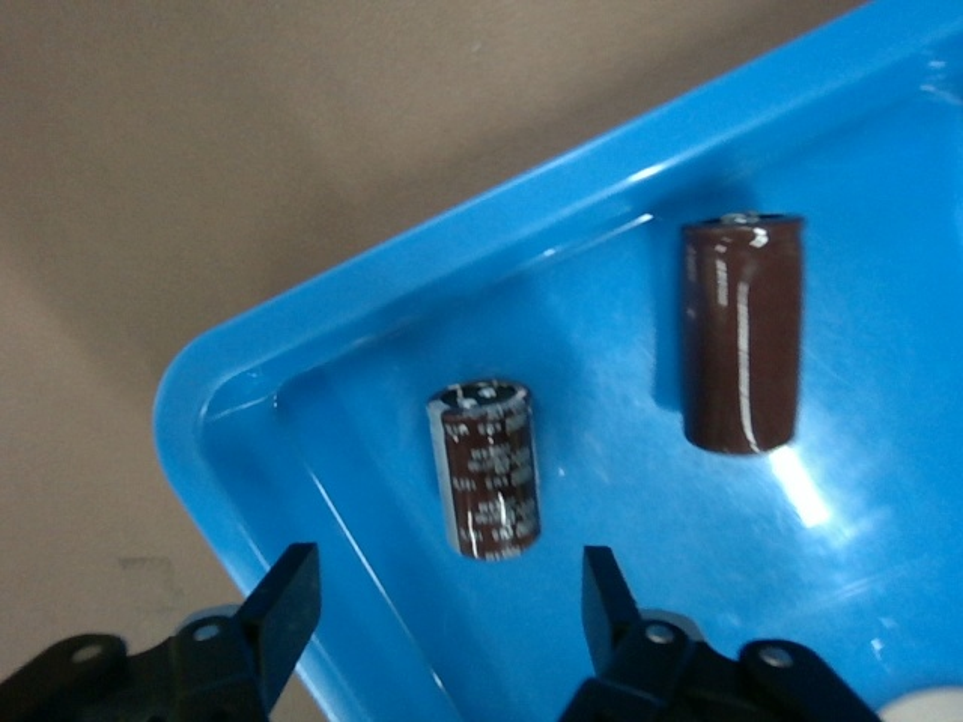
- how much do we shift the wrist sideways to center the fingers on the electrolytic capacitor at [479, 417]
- 0.008 m to the right
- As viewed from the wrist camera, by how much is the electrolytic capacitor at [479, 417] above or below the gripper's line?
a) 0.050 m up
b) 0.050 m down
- a) 0.050 m up
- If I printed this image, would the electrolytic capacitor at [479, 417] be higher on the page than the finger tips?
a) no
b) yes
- b) yes
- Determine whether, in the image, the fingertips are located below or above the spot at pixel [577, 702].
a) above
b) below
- a) above
